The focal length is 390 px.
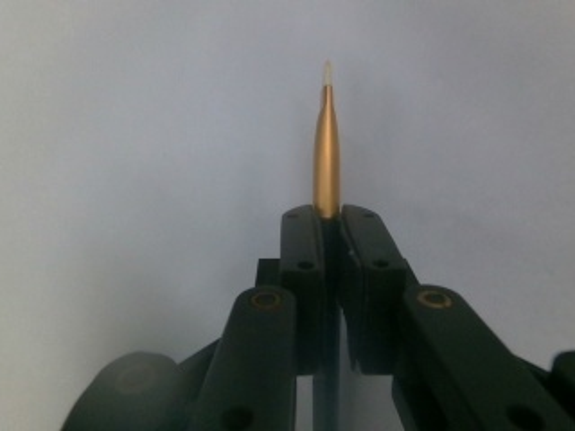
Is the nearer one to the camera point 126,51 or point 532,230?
point 532,230

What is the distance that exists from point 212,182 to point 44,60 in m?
0.082

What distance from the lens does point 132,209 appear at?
5.21 inches

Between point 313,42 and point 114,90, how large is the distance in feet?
0.237

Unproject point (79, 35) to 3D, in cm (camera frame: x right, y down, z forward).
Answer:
(-7.7, -6.7, 14.5)

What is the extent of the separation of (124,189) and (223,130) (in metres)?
0.039

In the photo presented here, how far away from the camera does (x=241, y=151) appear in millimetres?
129

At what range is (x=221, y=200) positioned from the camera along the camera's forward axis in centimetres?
12.8

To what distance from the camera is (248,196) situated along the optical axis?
127 mm

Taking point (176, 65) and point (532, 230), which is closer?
point (532, 230)

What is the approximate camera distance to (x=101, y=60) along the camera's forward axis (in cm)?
14.2

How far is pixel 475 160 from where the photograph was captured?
11.8 cm

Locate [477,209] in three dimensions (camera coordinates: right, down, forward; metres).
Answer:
(0.057, -0.002, 0.116)

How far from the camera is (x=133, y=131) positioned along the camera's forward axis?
0.446ft

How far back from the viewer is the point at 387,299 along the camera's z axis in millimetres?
71

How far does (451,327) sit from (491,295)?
0.206ft

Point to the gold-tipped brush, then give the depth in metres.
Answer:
(326, 153), 0.092 metres

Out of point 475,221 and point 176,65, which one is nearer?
point 475,221
